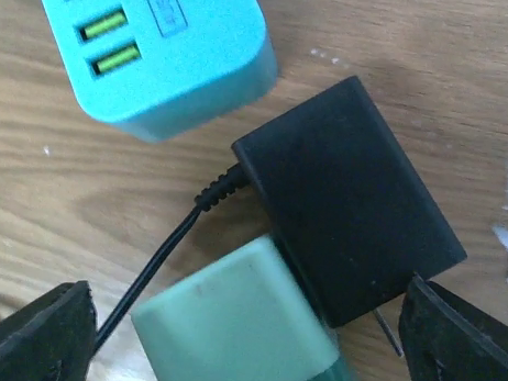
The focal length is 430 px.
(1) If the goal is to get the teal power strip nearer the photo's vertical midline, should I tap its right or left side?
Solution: Left.
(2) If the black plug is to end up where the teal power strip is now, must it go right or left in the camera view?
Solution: Left.
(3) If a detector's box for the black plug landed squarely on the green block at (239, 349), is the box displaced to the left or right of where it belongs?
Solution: Left.
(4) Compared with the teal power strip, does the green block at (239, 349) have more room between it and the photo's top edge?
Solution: Yes.
